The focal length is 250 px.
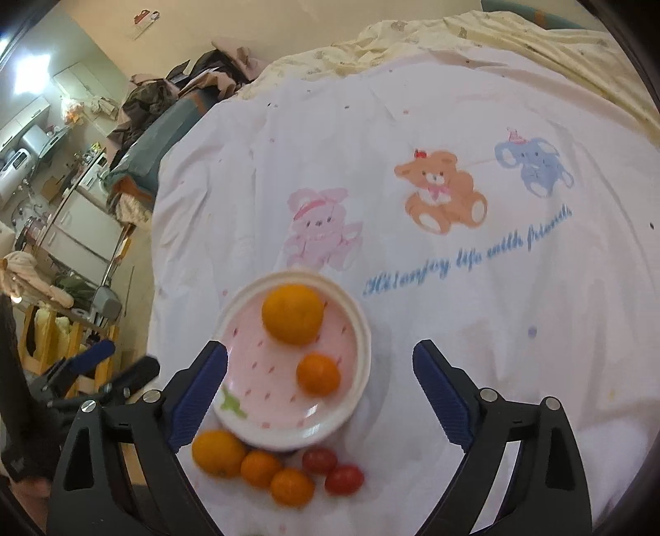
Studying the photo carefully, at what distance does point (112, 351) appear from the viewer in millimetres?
189

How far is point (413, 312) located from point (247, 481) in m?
0.24

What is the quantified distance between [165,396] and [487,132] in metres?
0.46

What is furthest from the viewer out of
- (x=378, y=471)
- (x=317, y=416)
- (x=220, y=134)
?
(x=220, y=134)

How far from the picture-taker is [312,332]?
9.84 inches

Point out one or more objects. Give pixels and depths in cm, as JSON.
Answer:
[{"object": "pink strawberry-pattern plate", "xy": [362, 355], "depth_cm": 22.3}, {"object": "small mandarin", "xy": [319, 373], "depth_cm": 21.9}]

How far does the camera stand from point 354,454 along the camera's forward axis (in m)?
0.19

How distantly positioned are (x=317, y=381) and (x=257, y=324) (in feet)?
0.38

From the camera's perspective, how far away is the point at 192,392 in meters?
0.07

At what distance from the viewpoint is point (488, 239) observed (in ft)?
0.75

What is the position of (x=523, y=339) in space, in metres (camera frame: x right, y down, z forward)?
(0.183, 0.058, 0.170)

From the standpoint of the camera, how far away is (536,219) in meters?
0.20

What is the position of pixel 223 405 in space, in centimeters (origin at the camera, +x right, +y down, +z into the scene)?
(-10.7, 14.6, 24.2)

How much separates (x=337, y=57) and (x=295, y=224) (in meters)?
0.72

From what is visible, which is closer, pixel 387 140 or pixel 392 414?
pixel 392 414

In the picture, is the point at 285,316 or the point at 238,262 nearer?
the point at 285,316

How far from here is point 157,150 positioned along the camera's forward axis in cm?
45.5

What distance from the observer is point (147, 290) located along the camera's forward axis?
1.36 metres
